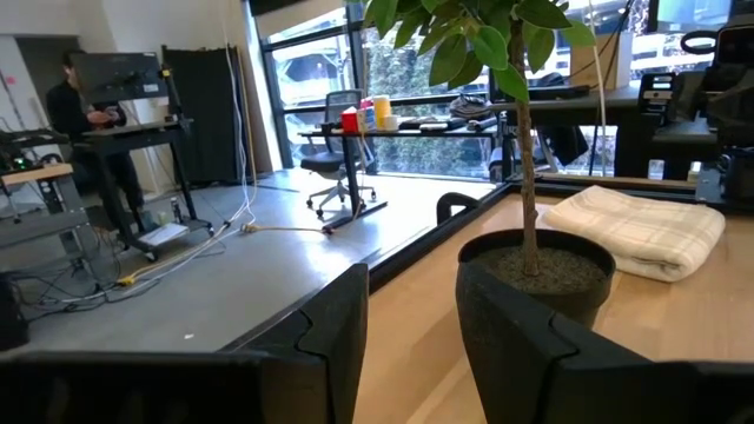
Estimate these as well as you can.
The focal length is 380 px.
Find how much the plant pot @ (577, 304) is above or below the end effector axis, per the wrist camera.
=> down 3.9 inches
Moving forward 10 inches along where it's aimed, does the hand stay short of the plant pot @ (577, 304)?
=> no
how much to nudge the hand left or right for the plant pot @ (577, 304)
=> right 5.2 inches
